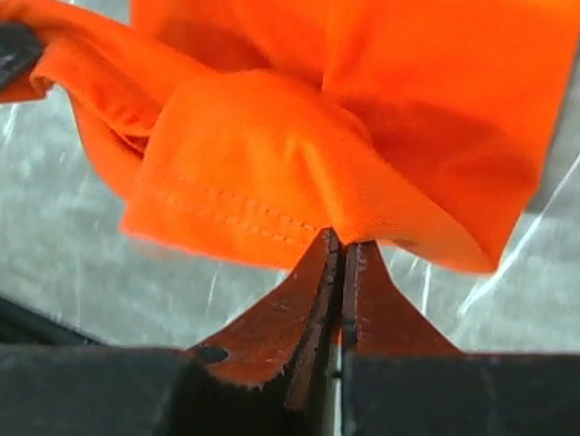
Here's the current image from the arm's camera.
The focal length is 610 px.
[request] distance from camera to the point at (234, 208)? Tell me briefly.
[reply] Estimated at 6.8 inches.
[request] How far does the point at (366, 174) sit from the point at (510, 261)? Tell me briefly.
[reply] Roughly 4.5 inches.
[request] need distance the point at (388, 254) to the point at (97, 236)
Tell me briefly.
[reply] Close to 7.4 inches.
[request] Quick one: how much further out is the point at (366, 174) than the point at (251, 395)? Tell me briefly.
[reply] Approximately 4.5 inches.
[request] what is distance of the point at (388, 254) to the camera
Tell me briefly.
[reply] 10.8 inches, roughly.
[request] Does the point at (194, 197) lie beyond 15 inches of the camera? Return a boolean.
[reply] false
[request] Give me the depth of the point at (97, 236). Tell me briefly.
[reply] Approximately 14.8 inches.
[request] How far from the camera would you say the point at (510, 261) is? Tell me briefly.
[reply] Looks like 9.6 inches.
